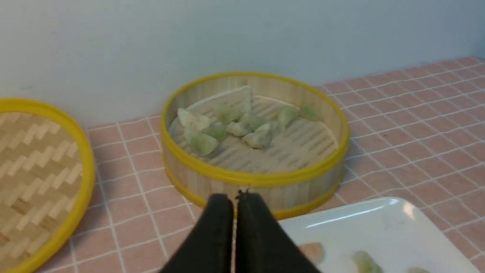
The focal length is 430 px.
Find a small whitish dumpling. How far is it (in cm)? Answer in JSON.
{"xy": [196, 122], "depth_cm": 61.5}
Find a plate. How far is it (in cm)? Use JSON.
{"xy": [380, 226], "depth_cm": 51.4}
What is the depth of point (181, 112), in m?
0.63
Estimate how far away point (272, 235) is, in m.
0.09
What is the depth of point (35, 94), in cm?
61.3
